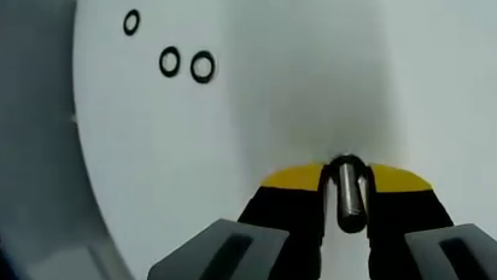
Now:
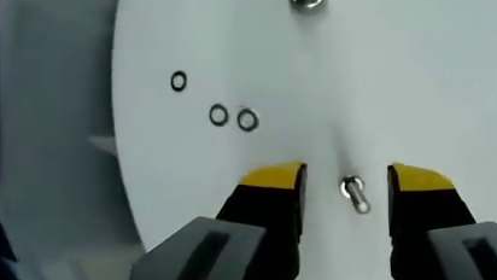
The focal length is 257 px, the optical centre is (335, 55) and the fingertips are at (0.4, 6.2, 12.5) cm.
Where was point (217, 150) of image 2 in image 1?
[169, 110]
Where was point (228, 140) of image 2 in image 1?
[182, 97]
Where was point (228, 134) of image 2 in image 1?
[182, 88]
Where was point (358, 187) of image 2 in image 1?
[351, 174]
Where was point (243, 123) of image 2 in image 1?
[198, 71]
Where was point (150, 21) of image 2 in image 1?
out of view
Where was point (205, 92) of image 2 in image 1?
[159, 32]
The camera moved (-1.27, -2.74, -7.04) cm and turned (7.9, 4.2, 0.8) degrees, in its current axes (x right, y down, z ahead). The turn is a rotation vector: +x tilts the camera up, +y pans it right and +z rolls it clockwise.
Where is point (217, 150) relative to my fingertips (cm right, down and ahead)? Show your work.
In image 1: (169, 110)
Lens distortion: too large to triangulate
Depth ~ 19.0 cm
Right of the camera ~ -10.0 cm
Down from the camera ~ 8.0 cm
Offset = (right, down, depth) - fingertips = (-10.0, 8.0, 19.0) - (0.4, 6.2, 12.5) = (-10.4, 1.8, 6.5) cm
Between the fingers? no
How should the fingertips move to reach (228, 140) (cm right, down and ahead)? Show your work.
In image 1: (182, 97)
Lens distortion: too large to triangulate
Depth ~ 19.3 cm
Right of the camera ~ -8.9 cm
Down from the camera ~ 7.1 cm
Offset = (right, down, depth) - fingertips = (-8.9, 7.1, 19.3) - (0.4, 6.2, 12.5) = (-9.3, 0.9, 6.8) cm
Between the fingers? no
